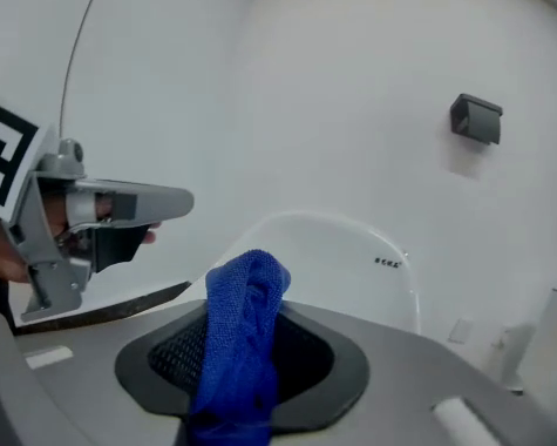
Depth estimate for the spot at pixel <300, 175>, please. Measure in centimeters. About 66.7 centimeters.
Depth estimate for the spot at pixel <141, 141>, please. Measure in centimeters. About 52.7 centimeters.
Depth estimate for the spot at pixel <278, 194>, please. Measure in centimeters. About 70.5 centimeters.
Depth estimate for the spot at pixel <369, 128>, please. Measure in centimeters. About 56.4 centimeters.
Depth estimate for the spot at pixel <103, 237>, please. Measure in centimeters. About 11.5 centimeters.
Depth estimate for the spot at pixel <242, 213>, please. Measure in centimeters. About 76.9 centimeters.
